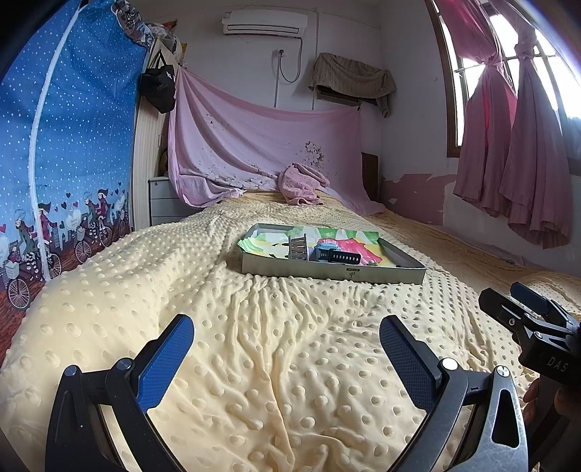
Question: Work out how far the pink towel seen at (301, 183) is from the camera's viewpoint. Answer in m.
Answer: 1.397 meters, roughly.

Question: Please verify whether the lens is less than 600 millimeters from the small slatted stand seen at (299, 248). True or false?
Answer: True.

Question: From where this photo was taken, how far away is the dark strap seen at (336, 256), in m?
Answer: Somewhere near 0.355 meters.

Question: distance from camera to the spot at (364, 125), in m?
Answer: About 1.788 meters from the camera.

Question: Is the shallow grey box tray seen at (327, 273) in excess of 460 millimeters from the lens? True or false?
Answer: False.

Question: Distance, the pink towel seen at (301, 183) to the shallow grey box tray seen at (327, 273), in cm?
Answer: Roughly 114.6 centimeters.

